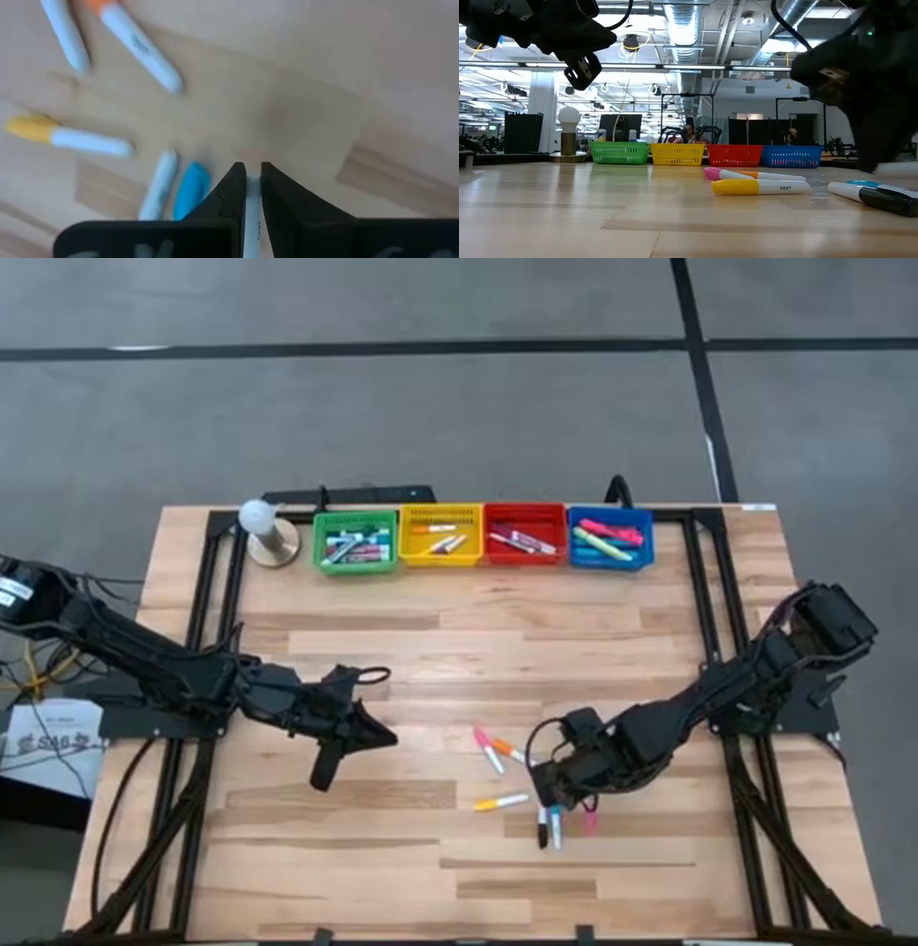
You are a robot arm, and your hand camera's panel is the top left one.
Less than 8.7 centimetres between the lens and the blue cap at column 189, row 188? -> Nope.
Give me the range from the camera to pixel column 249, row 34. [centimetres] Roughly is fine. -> Approx. 11 centimetres.
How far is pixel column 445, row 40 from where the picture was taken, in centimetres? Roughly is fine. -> Approx. 9 centimetres.
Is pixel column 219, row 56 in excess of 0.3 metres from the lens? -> Nope.
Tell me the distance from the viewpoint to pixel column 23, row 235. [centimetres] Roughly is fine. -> Approx. 19 centimetres.
